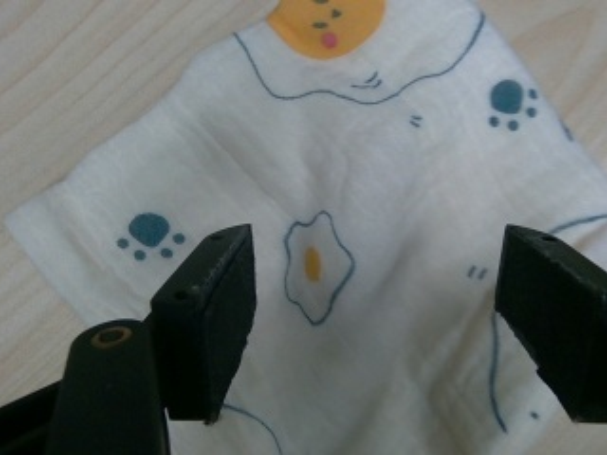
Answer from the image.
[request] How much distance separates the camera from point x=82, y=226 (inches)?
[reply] 5.4 in
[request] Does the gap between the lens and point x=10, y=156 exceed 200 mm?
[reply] nope
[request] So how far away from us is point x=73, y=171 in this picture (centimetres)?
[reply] 13.9 cm
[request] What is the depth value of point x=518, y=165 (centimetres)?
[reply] 12.7 cm
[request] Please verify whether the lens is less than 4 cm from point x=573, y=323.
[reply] nope
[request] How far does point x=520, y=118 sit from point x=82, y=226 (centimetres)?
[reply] 14.5 cm
